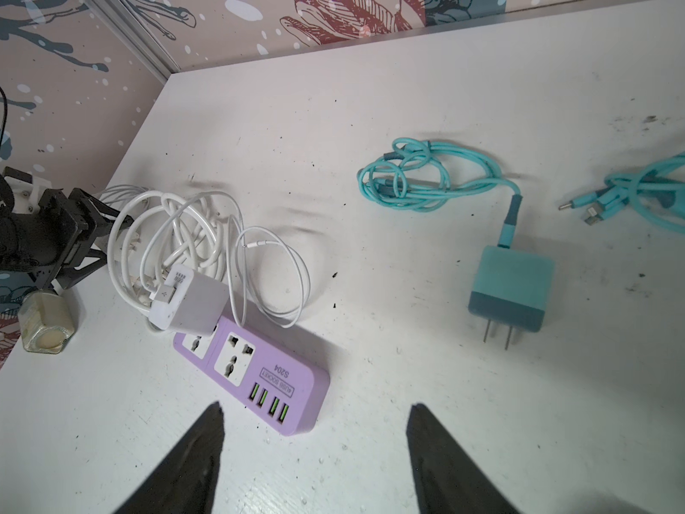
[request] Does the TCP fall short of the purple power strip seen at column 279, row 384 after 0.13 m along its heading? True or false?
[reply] false
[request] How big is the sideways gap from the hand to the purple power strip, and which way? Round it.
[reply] 0.03 m left
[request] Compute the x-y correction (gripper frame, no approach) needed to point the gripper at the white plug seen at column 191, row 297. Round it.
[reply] 0.11 m left, then 0.05 m down
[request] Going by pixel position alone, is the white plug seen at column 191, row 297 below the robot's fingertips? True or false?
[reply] false
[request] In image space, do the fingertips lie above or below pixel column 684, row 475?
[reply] above
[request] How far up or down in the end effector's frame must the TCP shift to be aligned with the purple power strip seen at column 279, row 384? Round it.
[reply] 0.10 m down
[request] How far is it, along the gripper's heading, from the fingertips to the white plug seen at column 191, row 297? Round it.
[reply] 0.14 m
